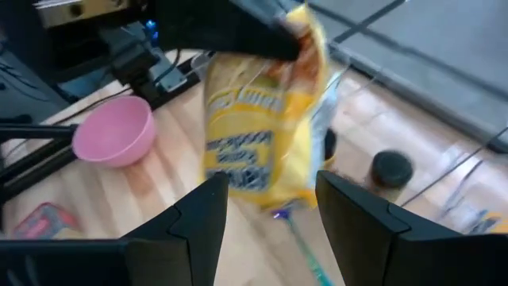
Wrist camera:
if the hand moves 9 cm straight ahead, does it still fall short of the packet at (258,135)
Return a boolean.

False

In the gripper frame, what is the left/right and up/down move toward the packet at (258,135)? Use cm.

Left by 0.8 cm; up by 0.6 cm

